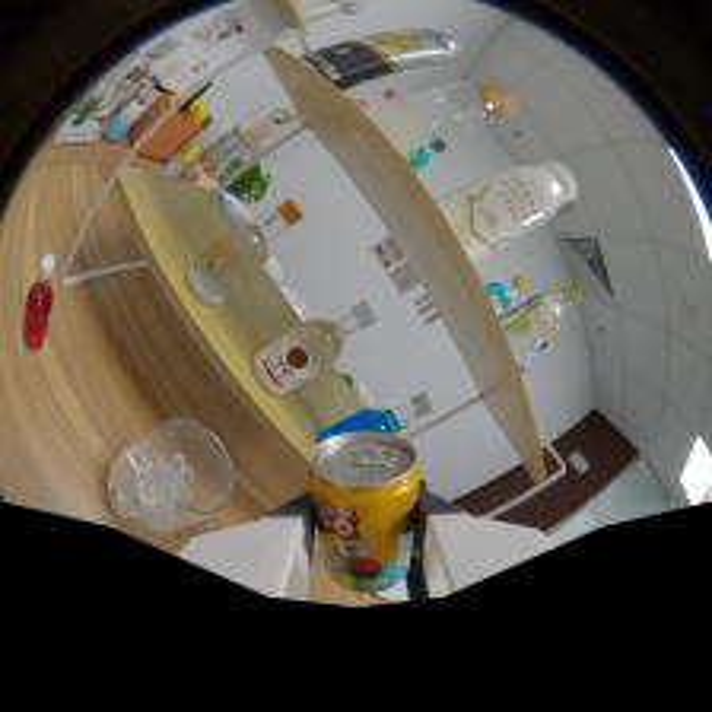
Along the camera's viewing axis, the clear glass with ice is 6.9 inches out.
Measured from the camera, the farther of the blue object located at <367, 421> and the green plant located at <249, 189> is the green plant.
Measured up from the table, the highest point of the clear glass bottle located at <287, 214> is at 10.0 inches.
